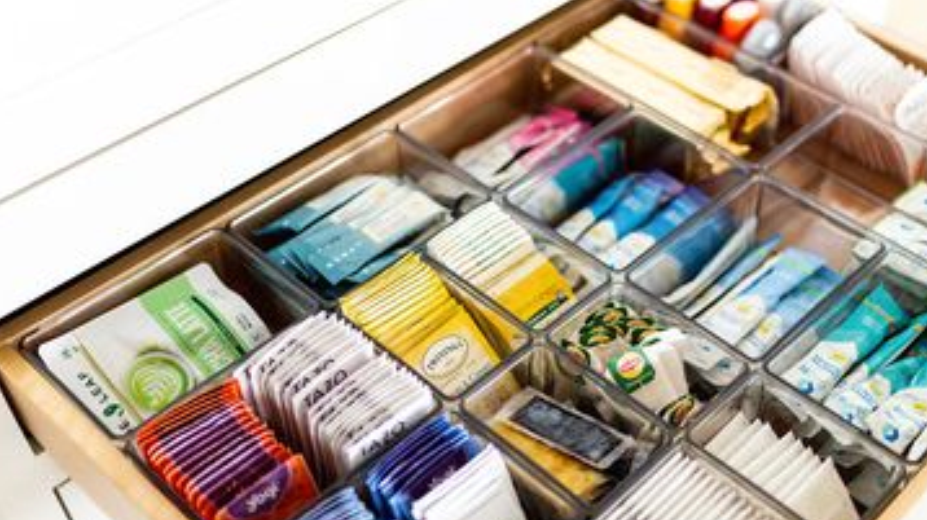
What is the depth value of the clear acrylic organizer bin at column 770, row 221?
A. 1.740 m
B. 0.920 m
B

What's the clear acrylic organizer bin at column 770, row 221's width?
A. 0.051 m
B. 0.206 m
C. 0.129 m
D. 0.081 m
D

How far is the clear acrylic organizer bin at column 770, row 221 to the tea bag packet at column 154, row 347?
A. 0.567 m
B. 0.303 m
B

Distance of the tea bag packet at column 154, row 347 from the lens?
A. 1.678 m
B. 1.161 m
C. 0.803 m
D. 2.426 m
C

